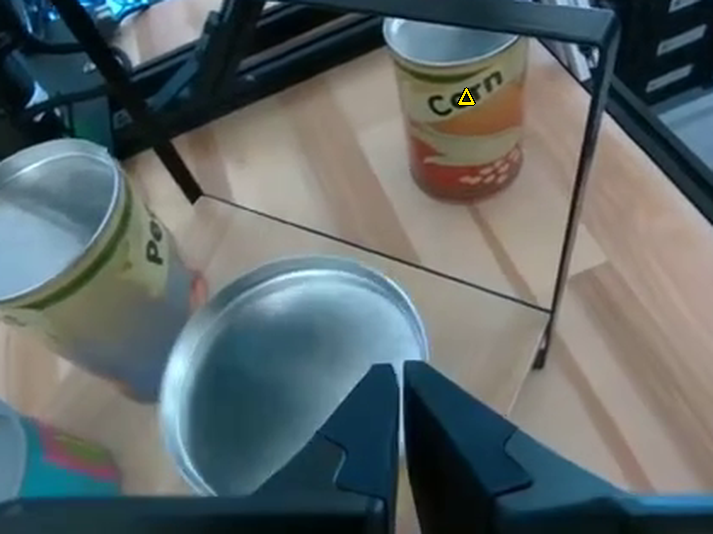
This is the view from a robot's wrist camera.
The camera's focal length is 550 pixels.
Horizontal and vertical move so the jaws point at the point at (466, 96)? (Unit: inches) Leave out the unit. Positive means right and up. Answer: [1.6, 2.1]
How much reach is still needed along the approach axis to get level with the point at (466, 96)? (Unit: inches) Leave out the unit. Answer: 5.8
